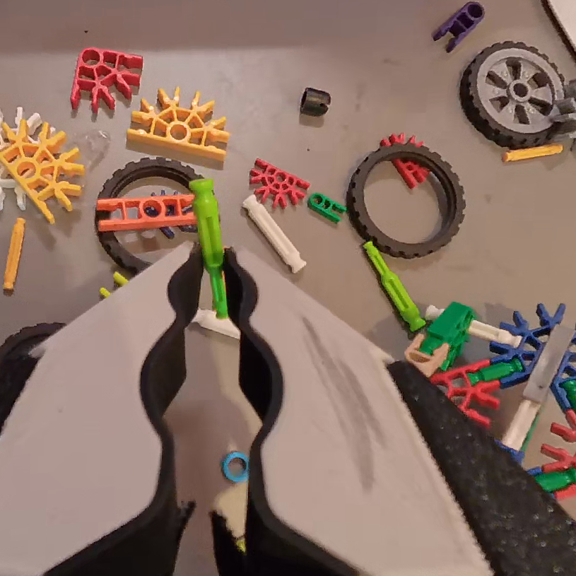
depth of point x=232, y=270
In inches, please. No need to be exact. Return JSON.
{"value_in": 5}

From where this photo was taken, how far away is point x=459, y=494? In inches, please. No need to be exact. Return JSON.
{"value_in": 3}

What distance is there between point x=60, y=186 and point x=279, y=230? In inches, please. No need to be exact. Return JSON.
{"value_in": 3}

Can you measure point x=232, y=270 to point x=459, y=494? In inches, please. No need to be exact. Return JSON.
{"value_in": 3}

